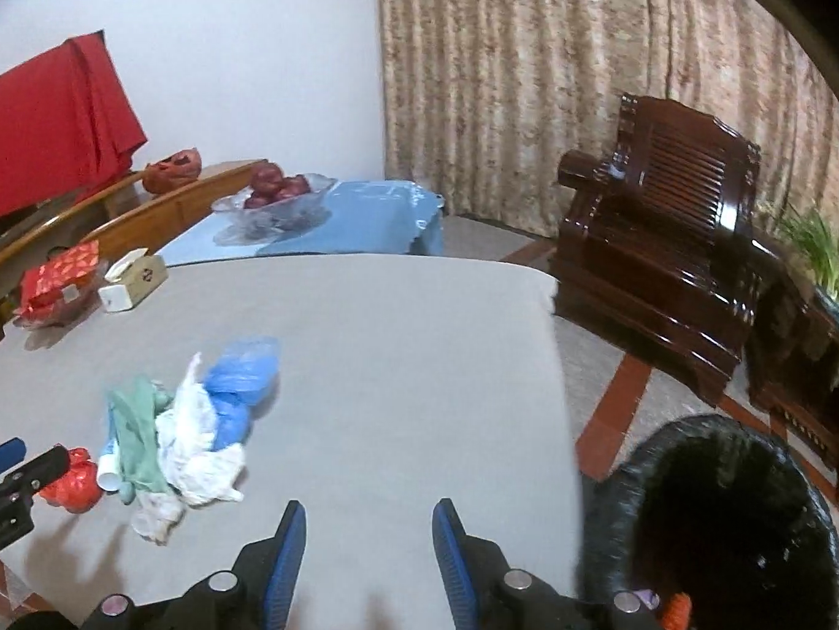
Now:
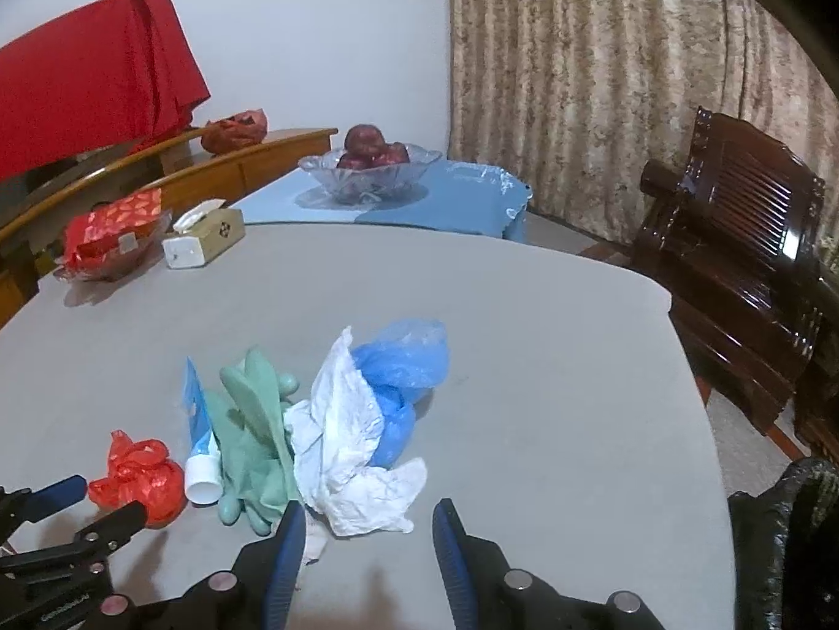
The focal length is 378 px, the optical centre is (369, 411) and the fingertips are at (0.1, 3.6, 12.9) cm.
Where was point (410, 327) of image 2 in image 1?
[249, 346]
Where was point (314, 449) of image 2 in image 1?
[170, 442]
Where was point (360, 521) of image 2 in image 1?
[200, 492]
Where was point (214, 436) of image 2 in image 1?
[117, 441]
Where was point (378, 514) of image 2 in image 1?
[211, 486]
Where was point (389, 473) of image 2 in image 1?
[214, 454]
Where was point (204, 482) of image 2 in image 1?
[108, 473]
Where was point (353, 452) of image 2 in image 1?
[195, 442]
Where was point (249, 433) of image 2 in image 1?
[135, 436]
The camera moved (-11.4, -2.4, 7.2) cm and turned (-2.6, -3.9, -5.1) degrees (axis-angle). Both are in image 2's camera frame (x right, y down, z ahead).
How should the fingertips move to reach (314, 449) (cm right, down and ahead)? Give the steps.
In image 1: (170, 442)
Lens distortion: too large to triangulate
Depth ≈ 22.3 cm
Right of the camera = (x − centre x) × depth ÷ focal length = (314 − 369) × 22.3 ÷ 378 = -3.2 cm
Down from the camera = (y − centre y) × depth ÷ focal length = (449 − 411) × 22.3 ÷ 378 = 2.2 cm
Offset = (right, down, depth) − fingertips = (-3.2, 2.2, 22.3) − (0.1, 3.6, 12.9) = (-3.3, -1.4, 9.4) cm
If I closed now, would that point be between the fingertips? no
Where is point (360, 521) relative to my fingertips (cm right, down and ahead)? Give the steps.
In image 1: (200, 492)
Lens distortion: too large to triangulate
Depth ≈ 21.2 cm
Right of the camera = (x − centre x) × depth ÷ focal length = (360 − 369) × 21.2 ÷ 378 = -0.5 cm
Down from the camera = (y − centre y) × depth ÷ focal length = (521 − 411) × 21.2 ÷ 378 = 6.2 cm
Offset = (right, down, depth) − fingertips = (-0.5, 6.2, 21.2) − (0.1, 3.6, 12.9) = (-0.6, 2.6, 8.3) cm
If I closed now, would that point be between the fingertips? no
